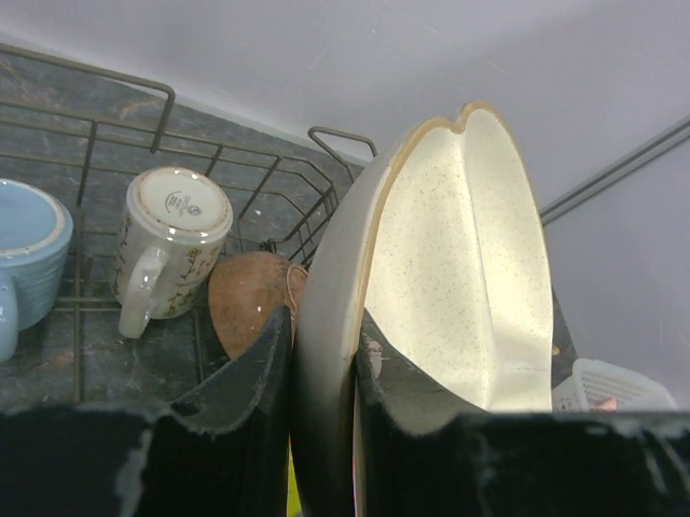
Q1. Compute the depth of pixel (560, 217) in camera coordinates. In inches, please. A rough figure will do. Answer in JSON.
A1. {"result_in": 40}

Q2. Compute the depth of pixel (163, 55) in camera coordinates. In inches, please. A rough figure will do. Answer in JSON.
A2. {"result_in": 24}

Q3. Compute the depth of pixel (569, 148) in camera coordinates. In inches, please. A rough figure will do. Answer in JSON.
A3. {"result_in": 34}

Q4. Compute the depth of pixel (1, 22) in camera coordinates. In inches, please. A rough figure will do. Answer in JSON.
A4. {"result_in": 21}

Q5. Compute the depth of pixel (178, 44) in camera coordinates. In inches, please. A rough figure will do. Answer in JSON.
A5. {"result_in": 23}

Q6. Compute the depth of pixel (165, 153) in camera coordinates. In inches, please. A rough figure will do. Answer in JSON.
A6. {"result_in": 23}

